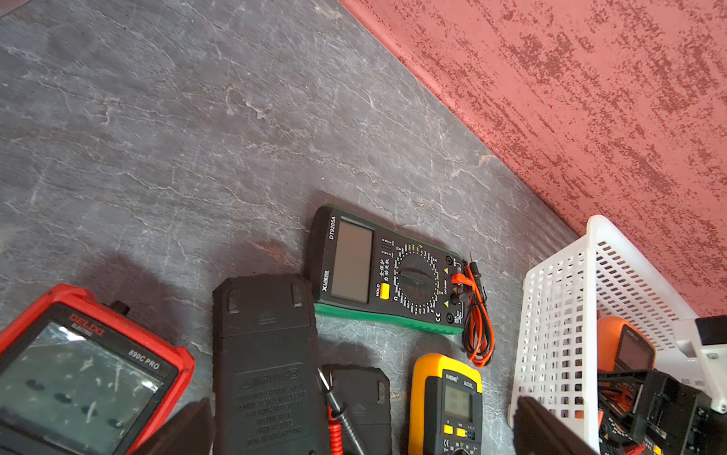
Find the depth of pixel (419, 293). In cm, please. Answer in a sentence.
The photo places pixel (419, 293) at a depth of 29.0 centimeters.

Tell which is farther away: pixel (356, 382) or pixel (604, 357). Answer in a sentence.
Comparing pixel (604, 357) and pixel (356, 382), the more distant object is pixel (604, 357).

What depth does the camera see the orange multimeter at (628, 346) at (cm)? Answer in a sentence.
From where the picture was taken, the orange multimeter at (628, 346) is about 36.5 centimeters away.

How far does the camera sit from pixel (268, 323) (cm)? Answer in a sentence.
The camera is separated from pixel (268, 323) by 19.8 centimeters.

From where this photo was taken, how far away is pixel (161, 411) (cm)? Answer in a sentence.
The range from the camera to pixel (161, 411) is 15.4 centimeters.

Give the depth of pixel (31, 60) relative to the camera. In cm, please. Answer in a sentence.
The depth of pixel (31, 60) is 21.1 centimeters.

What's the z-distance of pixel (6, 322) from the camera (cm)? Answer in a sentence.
Pixel (6, 322) sits 16.9 centimeters from the camera.

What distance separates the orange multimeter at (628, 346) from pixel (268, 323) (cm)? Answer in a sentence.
The straight-line distance between the orange multimeter at (628, 346) and pixel (268, 323) is 41.3 centimeters.

